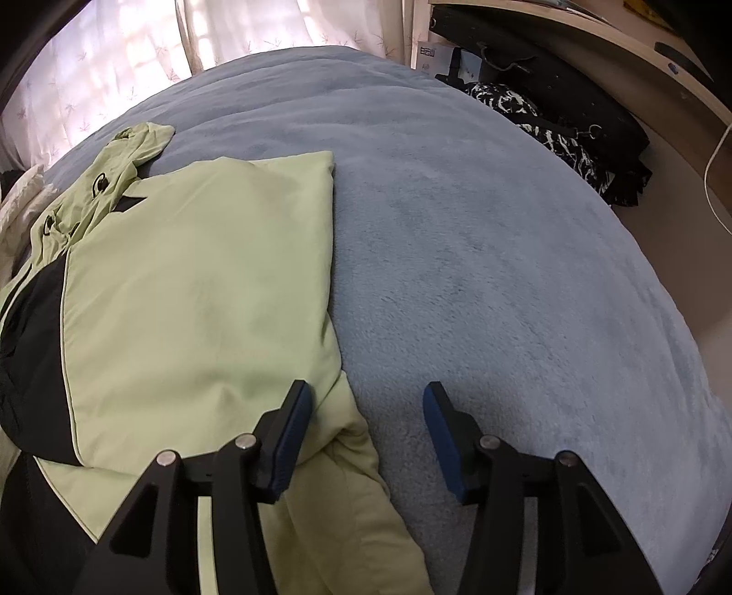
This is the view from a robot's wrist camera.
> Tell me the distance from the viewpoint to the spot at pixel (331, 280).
13.4 cm.
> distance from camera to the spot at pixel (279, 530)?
7.5 cm.
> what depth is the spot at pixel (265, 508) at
7.8 cm.
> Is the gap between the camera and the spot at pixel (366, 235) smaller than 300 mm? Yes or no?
Yes.
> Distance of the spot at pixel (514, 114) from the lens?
44.0 cm.
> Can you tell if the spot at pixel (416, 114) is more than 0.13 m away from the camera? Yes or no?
Yes.
